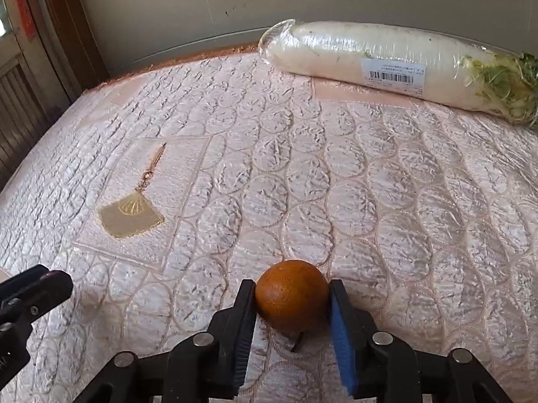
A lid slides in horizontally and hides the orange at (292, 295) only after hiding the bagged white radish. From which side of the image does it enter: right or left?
right
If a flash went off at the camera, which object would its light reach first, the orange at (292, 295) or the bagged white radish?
the orange
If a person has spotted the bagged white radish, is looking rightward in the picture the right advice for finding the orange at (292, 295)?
no
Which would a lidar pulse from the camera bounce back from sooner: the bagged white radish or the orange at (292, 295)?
the orange
